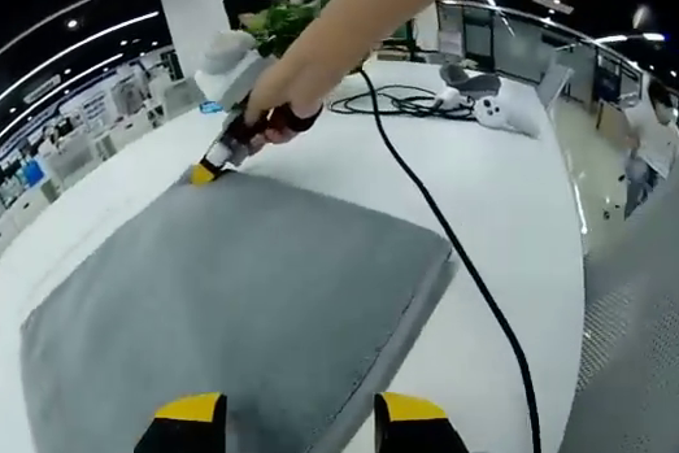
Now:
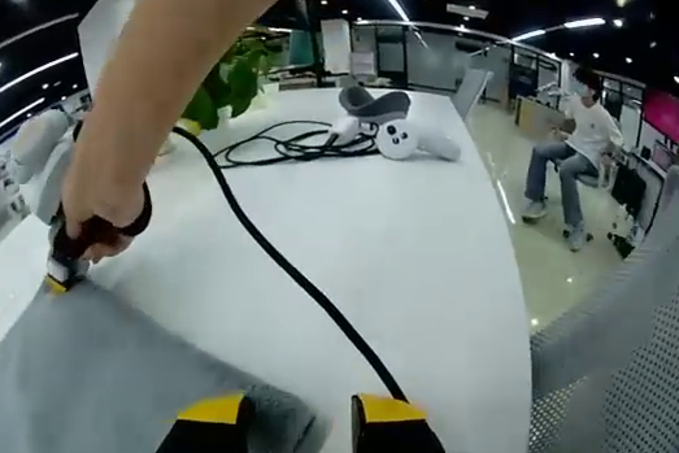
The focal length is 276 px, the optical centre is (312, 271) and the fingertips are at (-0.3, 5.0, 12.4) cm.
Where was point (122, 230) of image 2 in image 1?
[295, 123]
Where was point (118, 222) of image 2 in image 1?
[300, 113]
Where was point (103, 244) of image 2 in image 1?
[275, 131]
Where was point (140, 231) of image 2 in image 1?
[304, 130]
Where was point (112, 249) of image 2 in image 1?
[279, 137]
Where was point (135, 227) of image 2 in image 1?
[304, 124]
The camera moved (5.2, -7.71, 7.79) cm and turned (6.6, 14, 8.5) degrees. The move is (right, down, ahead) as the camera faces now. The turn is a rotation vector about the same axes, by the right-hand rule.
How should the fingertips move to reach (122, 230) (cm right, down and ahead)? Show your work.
Match in image 1: (295, 123)
Lens distortion: too large to triangulate
Depth by eye: about 17.9 cm
Right of the camera: about -15.0 cm
Down from the camera: about -3.2 cm
From the fingertips = (right, down, depth) - fingertips = (-15.0, -3.2, 17.9) - (-0.3, 5.0, 12.4) = (-14.7, -8.2, 5.5) cm
Is that point where the fingertips would close? no
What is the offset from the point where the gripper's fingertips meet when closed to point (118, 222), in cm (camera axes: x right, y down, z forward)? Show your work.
Match in image 1: (300, 113)
Lens distortion: too large to triangulate
Depth by eye: about 15.2 cm
Right of the camera: about -13.2 cm
Down from the camera: about -3.3 cm
From the fingertips = (right, down, depth) - fingertips = (-13.2, -3.3, 15.2) - (-0.3, 5.0, 12.4) = (-12.9, -8.3, 2.8) cm
Is that point where the fingertips would close? no
